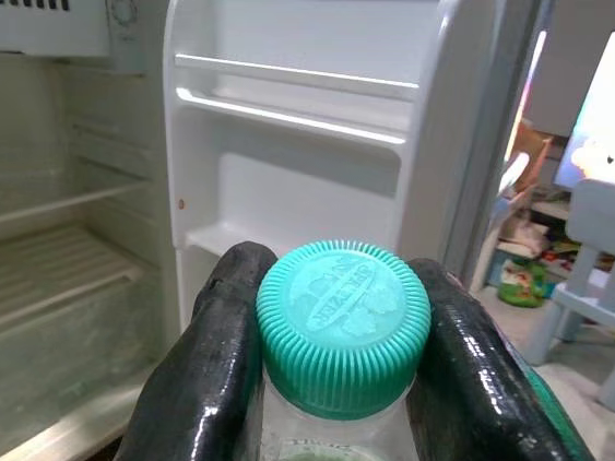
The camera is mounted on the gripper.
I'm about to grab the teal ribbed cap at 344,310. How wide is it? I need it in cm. Something like 2.8 centimeters.
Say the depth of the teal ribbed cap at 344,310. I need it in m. 0.074 meters or so.
